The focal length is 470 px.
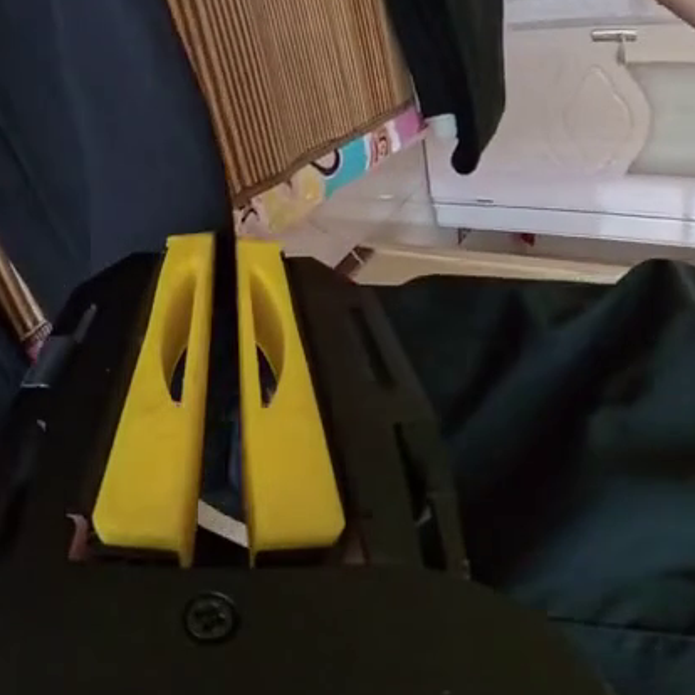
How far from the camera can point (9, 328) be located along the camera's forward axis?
275mm

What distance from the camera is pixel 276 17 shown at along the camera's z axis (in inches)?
17.13

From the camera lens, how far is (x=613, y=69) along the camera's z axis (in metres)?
1.846

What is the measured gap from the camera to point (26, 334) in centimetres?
28.9

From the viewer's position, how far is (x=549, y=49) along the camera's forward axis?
6.304 feet

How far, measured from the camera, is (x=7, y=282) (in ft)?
0.869
